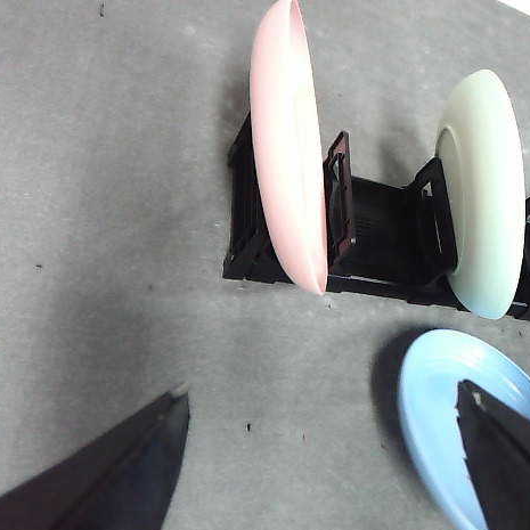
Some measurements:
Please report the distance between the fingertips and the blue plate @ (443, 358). Approximately 34.6 cm.
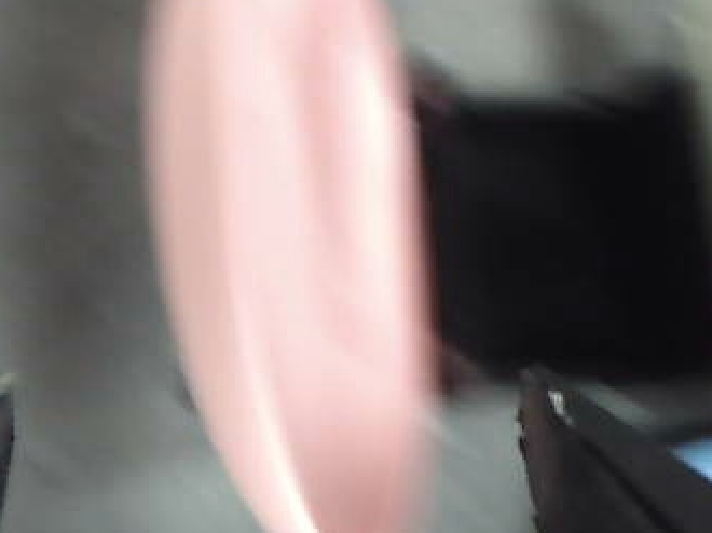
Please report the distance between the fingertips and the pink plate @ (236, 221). Approximately 8.2 cm.
